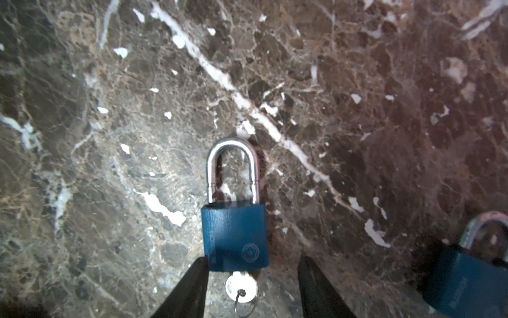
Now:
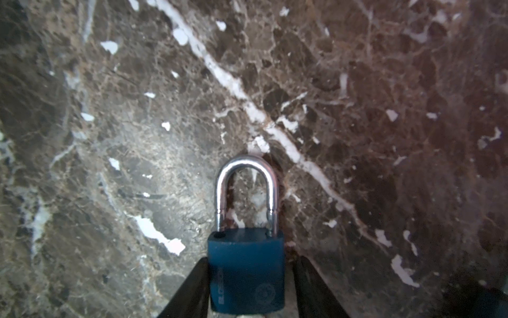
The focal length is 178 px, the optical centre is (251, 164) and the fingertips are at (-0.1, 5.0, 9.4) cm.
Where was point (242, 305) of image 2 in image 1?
[231, 263]
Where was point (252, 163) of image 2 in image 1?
[235, 144]
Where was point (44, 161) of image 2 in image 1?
[66, 149]
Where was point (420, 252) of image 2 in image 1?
[389, 216]
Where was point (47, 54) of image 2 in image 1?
[70, 60]
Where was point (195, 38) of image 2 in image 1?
[190, 42]
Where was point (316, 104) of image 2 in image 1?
[292, 92]
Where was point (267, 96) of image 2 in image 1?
[251, 87]
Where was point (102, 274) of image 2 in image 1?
[115, 245]
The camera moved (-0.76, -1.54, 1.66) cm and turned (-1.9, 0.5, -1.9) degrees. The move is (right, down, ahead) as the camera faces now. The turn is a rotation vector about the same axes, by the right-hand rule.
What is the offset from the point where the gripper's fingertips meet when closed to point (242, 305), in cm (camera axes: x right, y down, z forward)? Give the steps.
In image 1: (231, 263)
Lens distortion: small
Without the rotation = (231, 263) rotated by (1.9, -0.5, 1.9) degrees = (227, 255)
Parallax in y = 255 − 305 = -50 px
Pixels from centre = 255 − 164 = 91 px
Depth = (focal length × move down − pixels from centre × move ahead) / parallax = (178 × (-1.54) − 91 × 1.66) / (-50) = (-274.12 − 151.06) / (-50) = -425.18 / (-50) = 8.5 cm
Right of the camera ≈ -0.5 cm
Down from the camera ≈ 6.3 cm
From the fingertips = (right, down, depth) − fingertips = (-0.5, 6.3, 8.5) − (-0.1, 5.0, 9.4) = (-0.4, 1.3, -0.9) cm
Between the fingers? yes
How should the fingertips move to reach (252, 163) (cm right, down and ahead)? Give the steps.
In image 1: (235, 144)
Lens distortion: small
Without the rotation = (235, 144) rotated by (1.9, -0.5, 1.9) degrees = (234, 137)
Parallax in y = 137 − 163 = -26 px
Pixels from centre = 137 − 164 = -27 px
Depth = (focal length × move down − pixels from centre × move ahead) / parallax = (178 × (-1.54) − (-27) × 1.66) / (-26) = (-274.12 − (-44.82)) / (-26) = -229.3 / (-26) = 8.8 cm
Right of the camera = (x − centre x) × depth / focal length = (252 − 251) × 8.8 / 178 = 0.0 cm
Down from the camera = (y − centre y) × depth / focal length = (163 − 164) × 8.8 / 178 = 0.0 cm
From the fingertips = (right, down, depth) − fingertips = (0.0, 0.0, 8.8) − (-0.1, 5.0, 9.4) = (0.1, -5.0, -0.6) cm
Between the fingers? no
